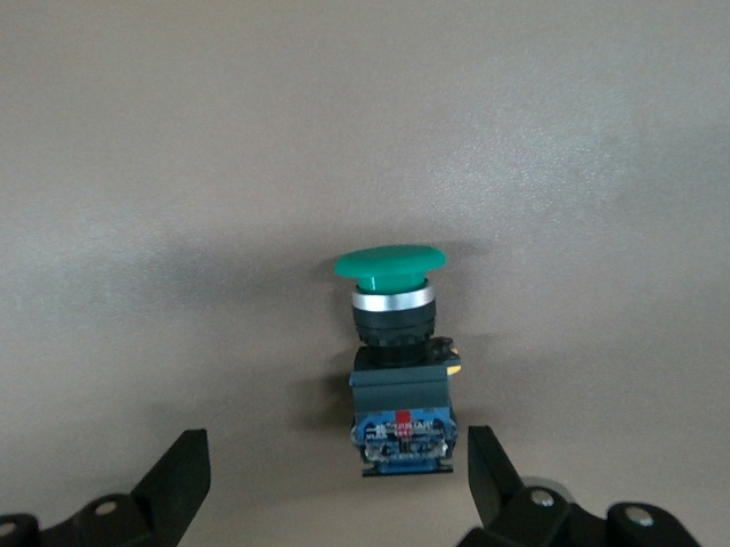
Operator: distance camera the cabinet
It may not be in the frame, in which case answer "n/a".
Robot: n/a
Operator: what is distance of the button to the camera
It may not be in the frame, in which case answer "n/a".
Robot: 15.0 cm, roughly.
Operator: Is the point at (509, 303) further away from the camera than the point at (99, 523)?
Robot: yes
